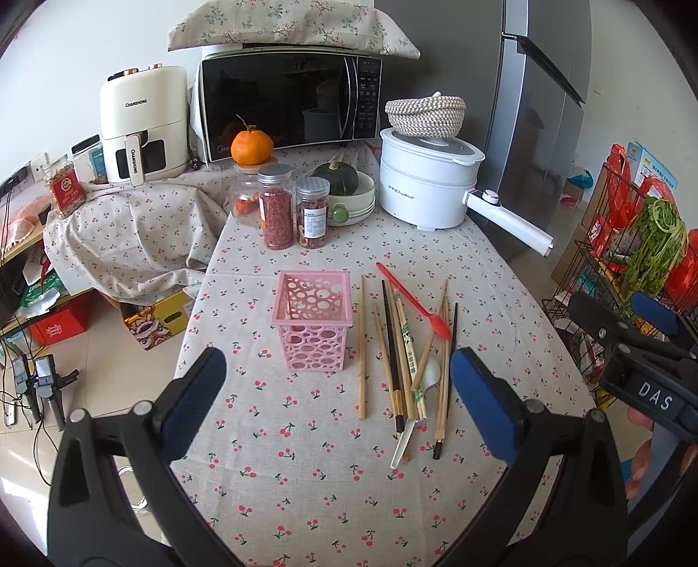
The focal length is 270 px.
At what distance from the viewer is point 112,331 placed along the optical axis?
0.64 metres

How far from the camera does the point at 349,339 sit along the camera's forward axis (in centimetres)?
34.9

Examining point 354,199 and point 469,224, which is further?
point 469,224

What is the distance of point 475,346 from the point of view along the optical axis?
34.0cm

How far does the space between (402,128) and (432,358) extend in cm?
44.3

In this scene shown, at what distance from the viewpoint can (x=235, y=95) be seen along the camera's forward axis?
1.460 ft

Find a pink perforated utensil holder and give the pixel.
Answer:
(314, 320)

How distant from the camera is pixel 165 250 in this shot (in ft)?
1.88

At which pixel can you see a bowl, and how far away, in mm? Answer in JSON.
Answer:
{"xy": [361, 201], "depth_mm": 509}

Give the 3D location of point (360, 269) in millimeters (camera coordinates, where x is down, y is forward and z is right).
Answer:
(-8, 455, 39)

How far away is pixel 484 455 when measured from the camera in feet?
0.72

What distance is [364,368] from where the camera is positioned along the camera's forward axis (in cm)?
31.7

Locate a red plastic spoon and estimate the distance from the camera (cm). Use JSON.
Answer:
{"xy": [415, 300], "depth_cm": 39.3}

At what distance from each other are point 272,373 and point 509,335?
353 mm

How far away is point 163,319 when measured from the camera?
619 millimetres

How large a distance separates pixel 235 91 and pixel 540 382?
75.7 centimetres

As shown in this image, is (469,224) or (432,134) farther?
(469,224)

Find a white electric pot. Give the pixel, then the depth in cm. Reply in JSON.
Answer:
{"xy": [425, 181], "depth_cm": 47.5}

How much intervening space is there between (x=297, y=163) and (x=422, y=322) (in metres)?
0.52

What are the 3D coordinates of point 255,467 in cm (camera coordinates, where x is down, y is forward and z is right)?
(19.8, 21.4, -8.4)

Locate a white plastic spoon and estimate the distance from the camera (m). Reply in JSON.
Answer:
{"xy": [430, 374], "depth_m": 0.293}

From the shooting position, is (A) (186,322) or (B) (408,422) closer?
(B) (408,422)
